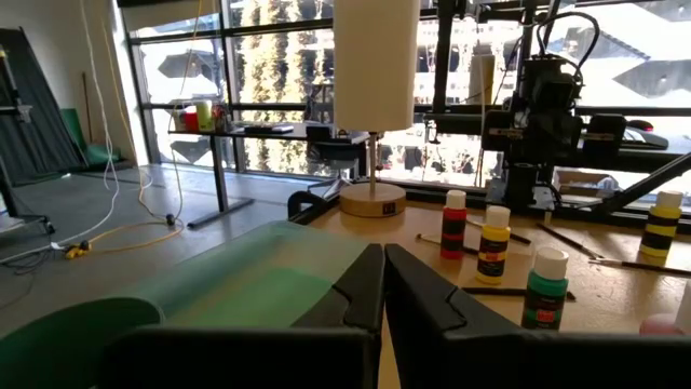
Query: What's the range from the camera to the spot at pixel x=76, y=121? No need to be exact. Write numbers in words.
Result: Four hundred forty-one centimetres
Query: What is the distance between the camera and the spot at pixel x=662, y=77? No need to be exact. Write numbers in words.
Result: Two hundred fifty centimetres
Query: How much more remote from the camera is the spot at pixel x=298, y=109 than the spot at pixel x=72, y=289? No need to be exact. Write numbers in words.
Result: One hundred eighty-nine centimetres
Query: Which lies at the greater depth: the spot at pixel x=317, y=90 or the spot at pixel x=355, y=138?
Result: The spot at pixel x=317, y=90
